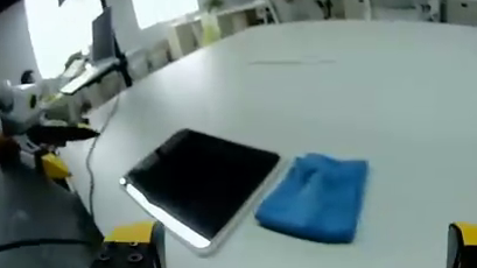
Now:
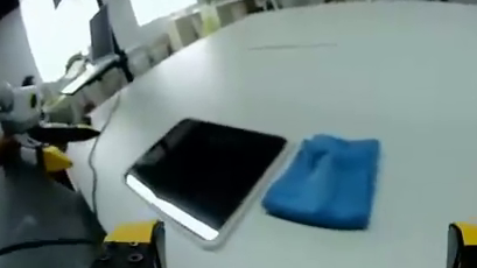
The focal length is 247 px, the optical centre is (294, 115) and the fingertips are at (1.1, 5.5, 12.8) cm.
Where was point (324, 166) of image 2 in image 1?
[314, 183]
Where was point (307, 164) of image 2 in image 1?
[298, 181]
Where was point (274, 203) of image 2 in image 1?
[266, 216]
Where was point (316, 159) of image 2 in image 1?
[307, 176]
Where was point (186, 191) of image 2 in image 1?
[180, 199]
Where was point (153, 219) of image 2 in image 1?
[151, 220]
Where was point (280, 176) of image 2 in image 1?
[273, 190]
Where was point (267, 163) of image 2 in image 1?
[261, 177]
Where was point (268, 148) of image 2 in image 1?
[263, 163]
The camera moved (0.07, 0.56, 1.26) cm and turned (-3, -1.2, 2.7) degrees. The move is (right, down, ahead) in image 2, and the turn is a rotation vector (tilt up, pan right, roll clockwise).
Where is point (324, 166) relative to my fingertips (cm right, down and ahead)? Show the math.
Same point in image 1: (314, 183)
Lens distortion: small
With the camera's turn undone = (314, 183) rotated by (3, 1.2, -2.7) degrees = (322, 168)
Shift in x = 322 - 324 = -2 px, too small to triangulate
Estimated depth ≈ 23.7 cm
Right of the camera = (x - centre x) * depth / focal length = (324 - 294) * 23.7 / 247 = 2.9 cm
Down from the camera = (y - centre y) * depth / focal length = (166 - 115) * 23.7 / 247 = 4.9 cm
From the fingertips = (right, down, depth) - fingertips = (2.9, 4.9, 23.7) - (1.1, 5.5, 12.8) = (1.8, -0.6, 10.9) cm
Between the fingers? no
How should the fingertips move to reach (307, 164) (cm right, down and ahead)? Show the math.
Same point in image 1: (298, 181)
Lens distortion: small
With the camera's turn undone = (298, 181) rotated by (3, 1.2, -2.7) degrees = (306, 167)
Shift in y = 167 - 164 = 3 px, too small to triangulate
Estimated depth ≈ 25.1 cm
Right of the camera = (x - centre x) * depth / focal length = (307 - 294) * 25.1 / 247 = 1.3 cm
Down from the camera = (y - centre y) * depth / focal length = (164 - 115) * 25.1 / 247 = 5.0 cm
From the fingertips = (right, down, depth) - fingertips = (1.3, 5.0, 25.1) - (1.1, 5.5, 12.8) = (0.2, -0.5, 12.3) cm
Between the fingers? no
